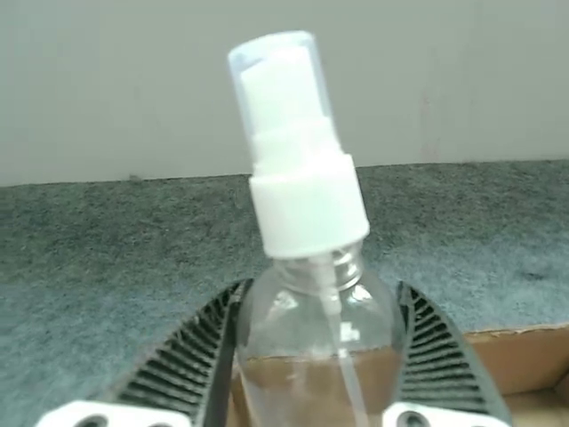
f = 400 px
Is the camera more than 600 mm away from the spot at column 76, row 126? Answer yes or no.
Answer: no
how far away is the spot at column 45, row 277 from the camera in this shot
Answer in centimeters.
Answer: 22.8 cm
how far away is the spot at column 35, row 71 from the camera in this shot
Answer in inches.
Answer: 10.1 in
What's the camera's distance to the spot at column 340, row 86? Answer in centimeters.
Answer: 28.9 cm
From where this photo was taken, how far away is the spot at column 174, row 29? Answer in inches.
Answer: 9.9 in
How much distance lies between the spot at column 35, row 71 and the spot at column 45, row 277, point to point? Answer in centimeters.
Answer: 13.2 cm
